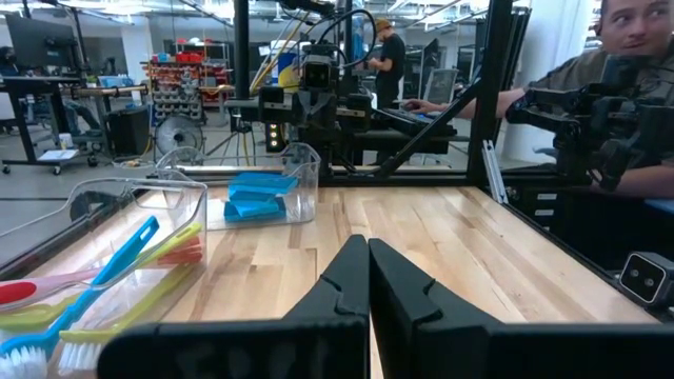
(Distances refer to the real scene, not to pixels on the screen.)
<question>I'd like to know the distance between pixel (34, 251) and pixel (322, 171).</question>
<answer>0.46 m</answer>
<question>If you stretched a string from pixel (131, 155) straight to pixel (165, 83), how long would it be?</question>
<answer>0.78 m</answer>
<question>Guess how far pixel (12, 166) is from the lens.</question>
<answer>3.07 m</answer>
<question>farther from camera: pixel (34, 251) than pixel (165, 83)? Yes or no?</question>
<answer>No</answer>
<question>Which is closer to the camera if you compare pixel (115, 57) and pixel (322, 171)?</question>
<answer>Pixel (322, 171)</answer>
